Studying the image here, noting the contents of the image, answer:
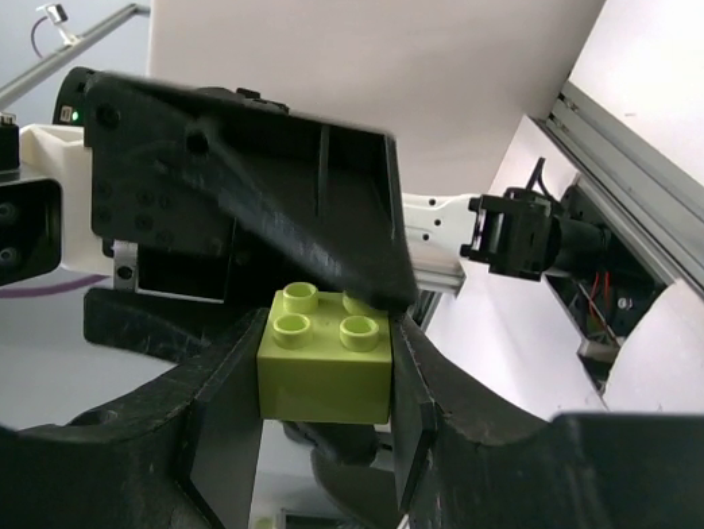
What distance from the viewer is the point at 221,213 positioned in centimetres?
19.4

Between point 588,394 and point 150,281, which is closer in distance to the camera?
point 150,281

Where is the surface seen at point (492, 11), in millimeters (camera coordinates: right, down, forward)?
(186, -334, 687)

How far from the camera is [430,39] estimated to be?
2.314 feet

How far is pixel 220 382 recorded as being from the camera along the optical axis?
0.294 feet

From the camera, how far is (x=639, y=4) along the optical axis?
22.55 inches

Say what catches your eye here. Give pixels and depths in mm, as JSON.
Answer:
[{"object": "pale yellow-green brick", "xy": [324, 366], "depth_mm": 117}]

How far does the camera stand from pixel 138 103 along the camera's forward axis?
163 millimetres

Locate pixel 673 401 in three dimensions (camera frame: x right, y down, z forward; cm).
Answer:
(26.6, 11.3, 43.7)

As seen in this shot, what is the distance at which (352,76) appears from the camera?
28.73 inches

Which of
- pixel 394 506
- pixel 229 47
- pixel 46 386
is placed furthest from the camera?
pixel 46 386

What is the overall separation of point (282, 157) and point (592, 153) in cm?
55.1

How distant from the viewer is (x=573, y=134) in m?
0.670

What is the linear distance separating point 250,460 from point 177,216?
0.108 metres

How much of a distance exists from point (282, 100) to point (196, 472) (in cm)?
72.3

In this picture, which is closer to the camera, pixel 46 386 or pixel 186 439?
pixel 186 439

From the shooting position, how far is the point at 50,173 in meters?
0.199

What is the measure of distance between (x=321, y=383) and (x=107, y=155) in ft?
0.380
